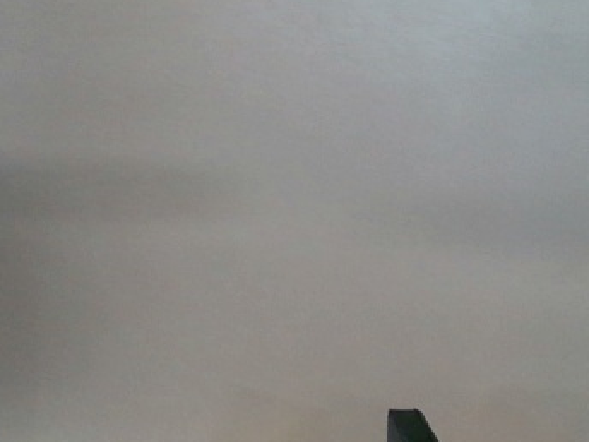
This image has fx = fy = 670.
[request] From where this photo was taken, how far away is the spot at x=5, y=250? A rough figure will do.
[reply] 38 centimetres
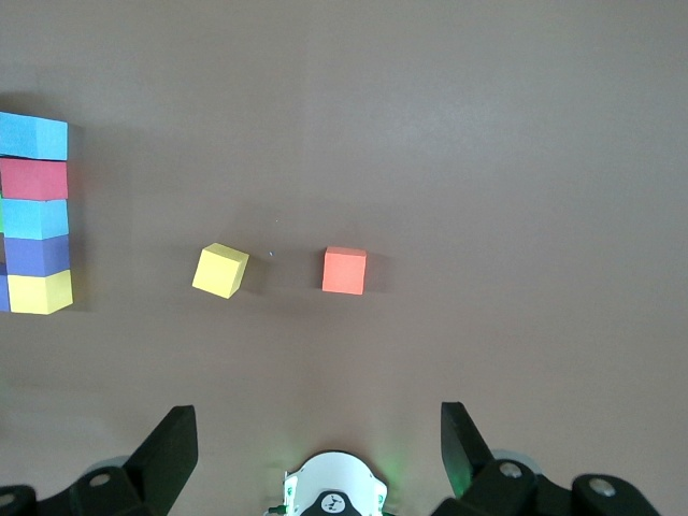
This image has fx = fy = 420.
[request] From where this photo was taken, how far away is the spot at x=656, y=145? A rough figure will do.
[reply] 63 centimetres
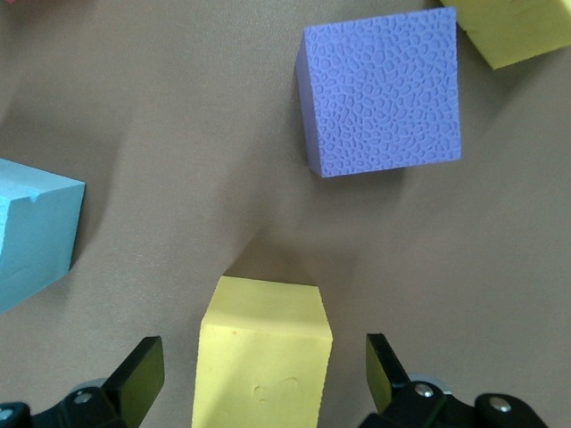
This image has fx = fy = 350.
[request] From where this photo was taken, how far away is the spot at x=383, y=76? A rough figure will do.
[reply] 14 centimetres
